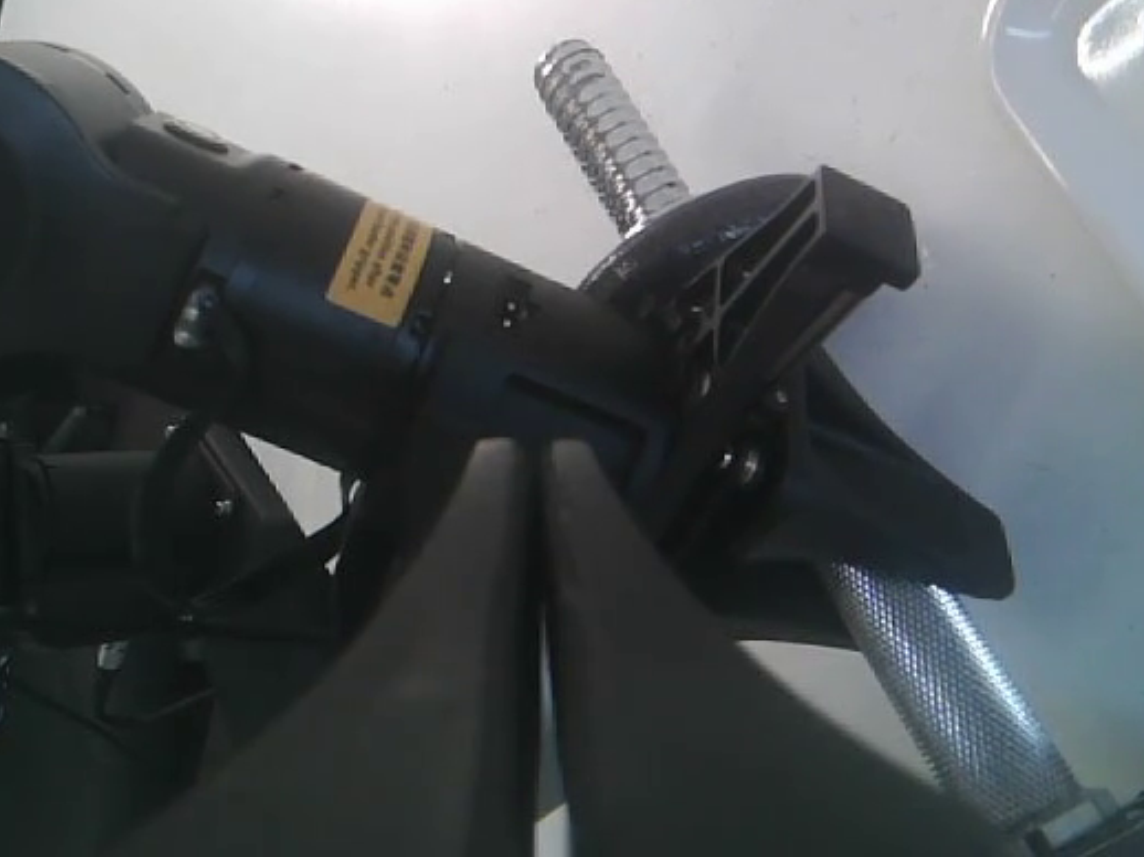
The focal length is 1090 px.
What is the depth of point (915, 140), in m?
0.317
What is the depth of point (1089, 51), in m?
0.285
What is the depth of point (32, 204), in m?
0.202
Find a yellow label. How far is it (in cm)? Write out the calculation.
Pixel: (376, 261)
Endpoints: (346, 249), (417, 279)
Span in pixels = sqrt((417 - 346)^2 + (279 - 249)^2) = 77 px
Real span: about 1.5 cm
Distance = focal length * real span / span in pixels = 1090 * 1.5 / 77 = 21.2 cm
